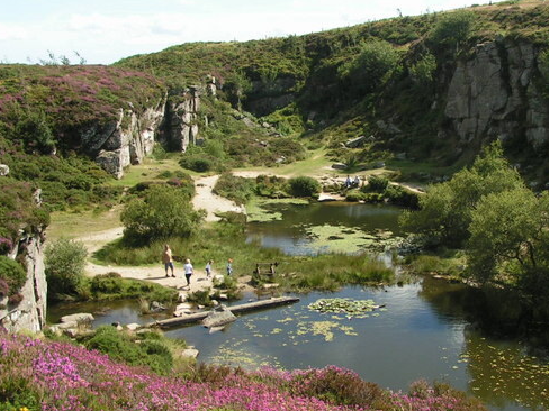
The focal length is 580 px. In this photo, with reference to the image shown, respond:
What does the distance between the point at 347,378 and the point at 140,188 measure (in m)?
41.7

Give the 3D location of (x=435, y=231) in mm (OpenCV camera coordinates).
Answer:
(11218, 1839, 40262)

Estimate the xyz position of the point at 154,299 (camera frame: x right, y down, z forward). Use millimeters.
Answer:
(-6205, 4876, 30503)

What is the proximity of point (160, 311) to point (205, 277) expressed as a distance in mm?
4936

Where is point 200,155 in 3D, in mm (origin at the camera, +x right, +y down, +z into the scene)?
(-9154, -6225, 73217)

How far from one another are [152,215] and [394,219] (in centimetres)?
2345

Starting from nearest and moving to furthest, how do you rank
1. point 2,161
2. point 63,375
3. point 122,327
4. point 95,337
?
point 63,375, point 95,337, point 122,327, point 2,161

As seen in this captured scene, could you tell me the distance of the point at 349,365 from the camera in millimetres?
22964

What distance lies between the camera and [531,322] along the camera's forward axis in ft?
89.2

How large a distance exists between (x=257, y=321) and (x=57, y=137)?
1577 inches

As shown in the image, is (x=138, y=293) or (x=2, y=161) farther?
(x=2, y=161)

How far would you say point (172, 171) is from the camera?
65.8 m

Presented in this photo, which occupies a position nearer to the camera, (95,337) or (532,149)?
(95,337)

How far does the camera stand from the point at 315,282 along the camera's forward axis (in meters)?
33.4

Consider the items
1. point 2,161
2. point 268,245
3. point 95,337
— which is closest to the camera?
point 95,337

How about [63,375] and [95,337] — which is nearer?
[63,375]

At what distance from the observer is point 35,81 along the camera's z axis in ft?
222

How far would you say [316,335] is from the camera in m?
26.2

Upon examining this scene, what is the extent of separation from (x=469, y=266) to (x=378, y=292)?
5110 mm

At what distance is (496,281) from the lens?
104 ft

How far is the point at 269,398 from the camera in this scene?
14162mm

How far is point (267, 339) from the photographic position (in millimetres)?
25983

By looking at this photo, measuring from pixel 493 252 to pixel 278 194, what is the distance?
37.3 metres
